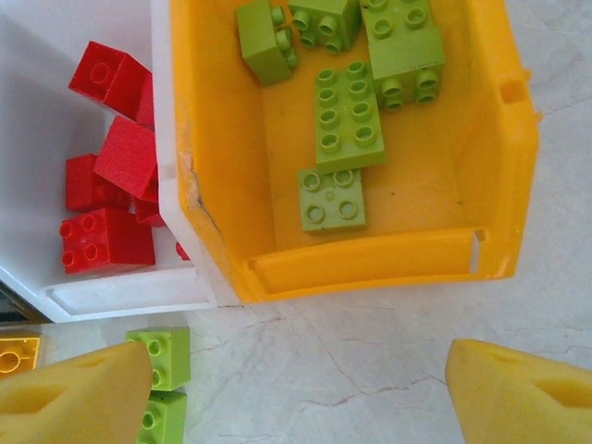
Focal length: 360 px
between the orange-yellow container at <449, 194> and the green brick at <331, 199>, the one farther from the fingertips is the orange-yellow container.
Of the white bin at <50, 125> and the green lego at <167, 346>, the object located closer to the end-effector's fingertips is the green lego.
